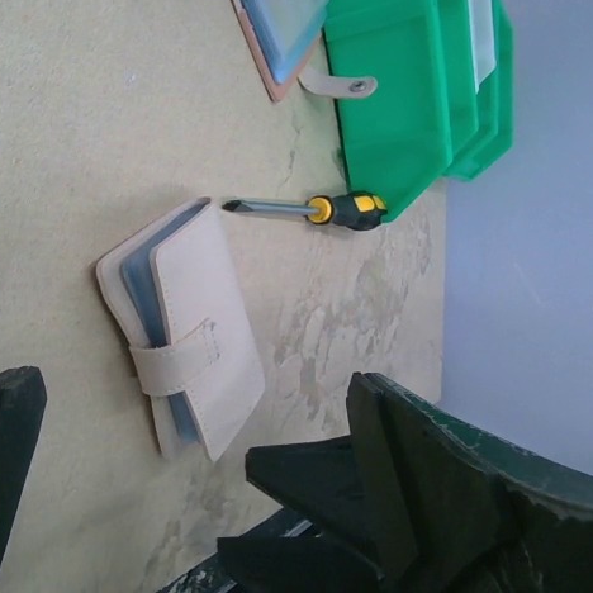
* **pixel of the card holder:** (197, 325)
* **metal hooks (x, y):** Can't see any metal hooks
